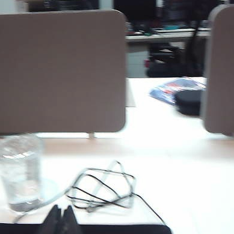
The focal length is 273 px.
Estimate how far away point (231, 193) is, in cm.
53.8
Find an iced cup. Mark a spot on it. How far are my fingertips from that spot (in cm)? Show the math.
Where the fingertips would meet: at (63, 216), depth ≈ 9.6 cm
Iced cup: at (18, 172), depth ≈ 47.3 cm
Forward = object depth - fingertip depth = 47.3 - 9.6 = 37.7 cm
Right of the fingertips ≈ -11.3 cm
Down from the fingertips ≈ 7.0 cm
Straight-line distance = √(forward² + right² + down²) = √(37.7² + (-11.3)² + 7.0²) = 40.0 cm
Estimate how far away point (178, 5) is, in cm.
373.1
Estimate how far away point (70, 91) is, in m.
0.737
